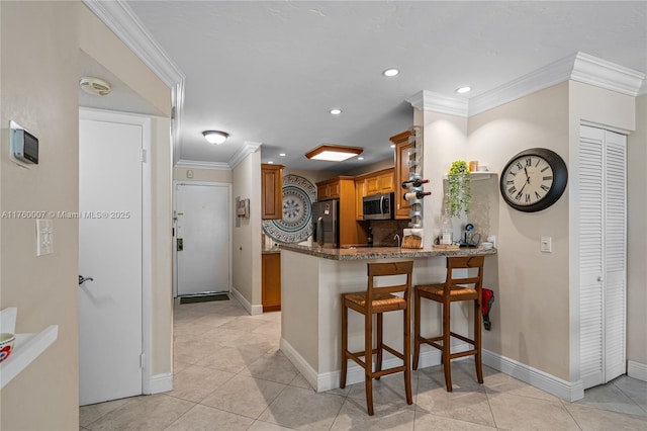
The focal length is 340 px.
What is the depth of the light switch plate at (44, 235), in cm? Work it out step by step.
Edges: (44, 218), (45, 255)
Physical span ≈ 12.8 cm
Span in pixels = √((45 − 44)² + (255 − 218)²) = 37 px
Distance = focal length × physical span ÷ span in pixels = 340 × 12.8 ÷ 37 = 117.6 cm
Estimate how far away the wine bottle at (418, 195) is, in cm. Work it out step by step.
Edges: (403, 197), (431, 193)
Physical span ≈ 24.9 cm
Span in pixels = √((431 − 403)² + (197 − 193)²) = 28 px
Distance = focal length × physical span ÷ span in pixels = 340 × 24.9 ÷ 28 = 302.4 cm
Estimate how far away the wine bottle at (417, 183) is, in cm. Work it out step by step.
Edges: (401, 184), (429, 182)
Physical span ≈ 24.7 cm
Span in pixels = √((429 − 401)² + (184 − 182)²) = 28 px
Distance = focal length × physical span ÷ span in pixels = 340 × 24.7 ÷ 28 = 299.9 cm
